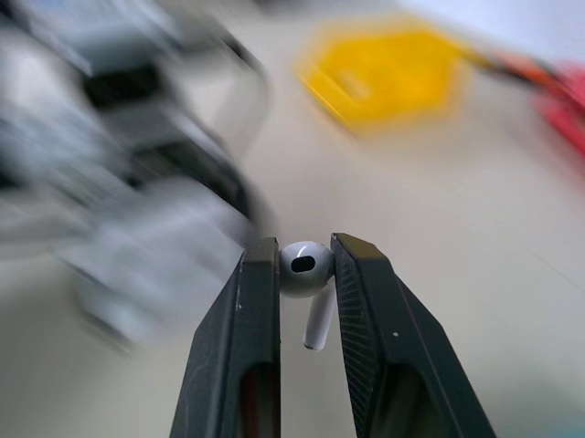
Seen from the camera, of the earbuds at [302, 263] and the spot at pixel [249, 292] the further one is the earbuds at [302, 263].
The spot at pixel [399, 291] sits 3 inches from the camera.
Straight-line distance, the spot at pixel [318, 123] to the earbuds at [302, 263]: 14 inches.
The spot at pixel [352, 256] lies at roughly 3 inches from the camera.
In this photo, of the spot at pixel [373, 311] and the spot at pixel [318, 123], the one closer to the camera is the spot at pixel [373, 311].
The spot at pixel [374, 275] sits 3 inches from the camera.
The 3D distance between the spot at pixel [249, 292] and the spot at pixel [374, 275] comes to 1 inch.
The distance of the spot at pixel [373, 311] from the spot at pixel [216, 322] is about 1 inch.
